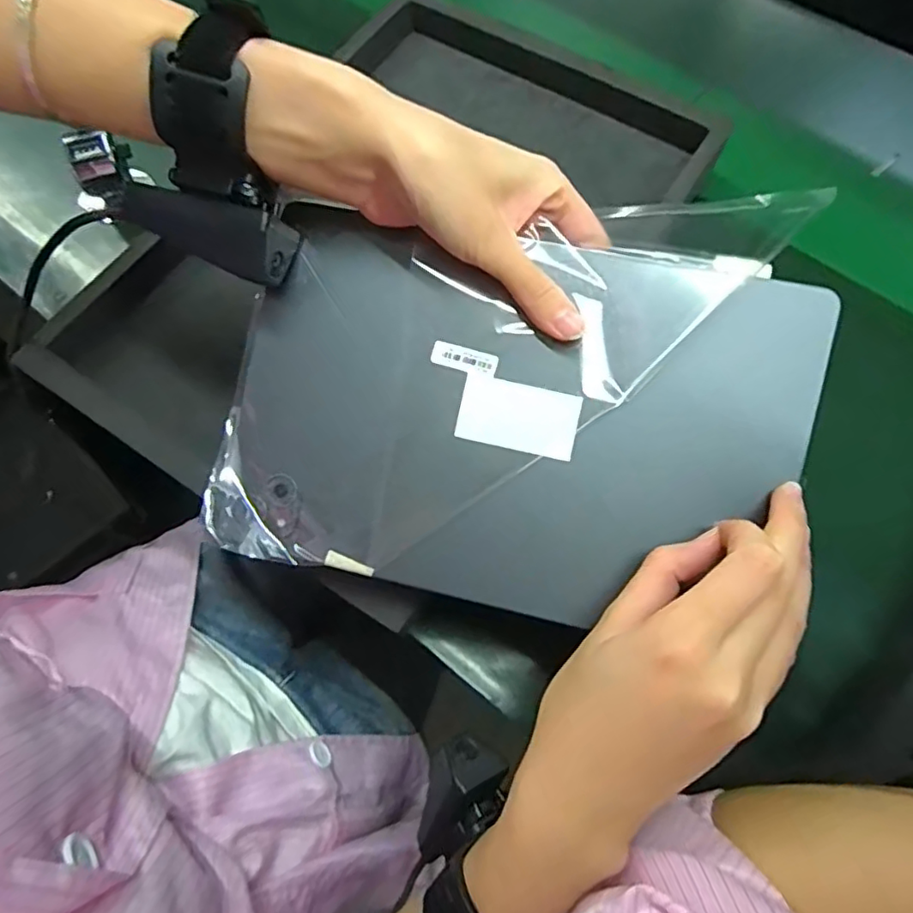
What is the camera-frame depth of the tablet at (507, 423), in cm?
26.4
